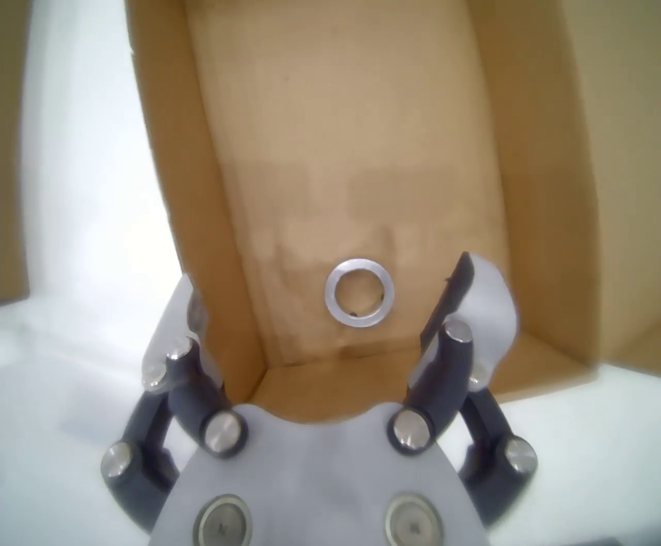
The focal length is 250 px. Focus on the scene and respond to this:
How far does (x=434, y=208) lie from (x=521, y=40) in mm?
111

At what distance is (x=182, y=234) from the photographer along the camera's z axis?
0.440 ft

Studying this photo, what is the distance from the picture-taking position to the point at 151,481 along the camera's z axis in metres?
0.06

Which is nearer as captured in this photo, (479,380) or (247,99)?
(479,380)

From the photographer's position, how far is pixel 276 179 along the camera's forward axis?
0.18 metres

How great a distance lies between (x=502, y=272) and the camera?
0.18m

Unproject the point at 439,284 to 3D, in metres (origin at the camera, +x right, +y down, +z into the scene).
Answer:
(0.089, 0.015, 0.187)

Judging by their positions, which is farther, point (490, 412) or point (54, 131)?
point (54, 131)

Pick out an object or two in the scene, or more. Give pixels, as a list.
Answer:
- metal ring (359, 299)

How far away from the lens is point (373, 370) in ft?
0.57

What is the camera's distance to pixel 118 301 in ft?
0.67

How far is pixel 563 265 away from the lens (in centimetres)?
13.4

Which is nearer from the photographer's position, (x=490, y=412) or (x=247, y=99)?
(x=490, y=412)

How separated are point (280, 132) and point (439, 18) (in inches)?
5.42

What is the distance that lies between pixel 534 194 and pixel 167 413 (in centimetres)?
21.4

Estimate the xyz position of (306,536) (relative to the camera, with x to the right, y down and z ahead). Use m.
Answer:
(-0.003, 0.050, 0.043)

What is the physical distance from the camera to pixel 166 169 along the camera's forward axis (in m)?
0.13

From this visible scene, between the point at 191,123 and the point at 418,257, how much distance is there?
0.592 ft
